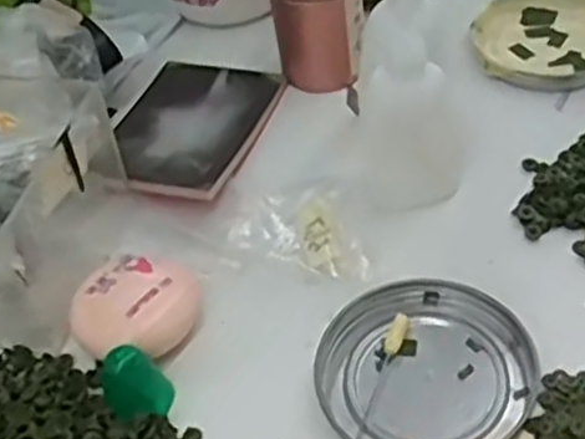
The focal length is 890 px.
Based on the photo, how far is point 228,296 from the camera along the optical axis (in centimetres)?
36.1

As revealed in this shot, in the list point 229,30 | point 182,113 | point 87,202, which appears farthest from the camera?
point 229,30

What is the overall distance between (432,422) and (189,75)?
240 millimetres

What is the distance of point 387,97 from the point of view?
359 mm

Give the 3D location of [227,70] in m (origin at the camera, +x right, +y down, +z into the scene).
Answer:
(-0.034, -0.078, 0.467)

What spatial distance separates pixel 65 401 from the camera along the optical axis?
13.21 inches

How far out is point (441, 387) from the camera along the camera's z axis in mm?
329

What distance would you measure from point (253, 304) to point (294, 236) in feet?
0.12

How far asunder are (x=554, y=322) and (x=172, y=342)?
5.77 inches

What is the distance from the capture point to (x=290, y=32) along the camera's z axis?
0.44m

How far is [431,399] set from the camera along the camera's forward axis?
327 millimetres

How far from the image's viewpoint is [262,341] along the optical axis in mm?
349

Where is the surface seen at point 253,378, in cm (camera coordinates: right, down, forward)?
(-1.5, 6.0, 34.0)

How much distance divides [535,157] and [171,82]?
0.19m

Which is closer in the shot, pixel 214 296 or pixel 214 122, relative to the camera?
pixel 214 296

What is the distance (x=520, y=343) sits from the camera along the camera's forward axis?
0.33 meters

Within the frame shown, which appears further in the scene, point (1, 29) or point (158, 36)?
point (158, 36)

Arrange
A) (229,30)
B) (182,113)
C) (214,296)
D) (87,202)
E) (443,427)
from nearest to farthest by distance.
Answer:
(443,427) → (214,296) → (87,202) → (182,113) → (229,30)

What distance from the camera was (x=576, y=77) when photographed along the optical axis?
435mm

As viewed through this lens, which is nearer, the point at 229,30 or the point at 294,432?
the point at 294,432

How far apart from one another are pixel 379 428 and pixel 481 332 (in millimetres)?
55

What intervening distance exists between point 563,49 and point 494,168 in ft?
0.33

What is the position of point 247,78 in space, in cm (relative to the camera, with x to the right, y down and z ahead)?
(-2.3, -7.3, 46.1)
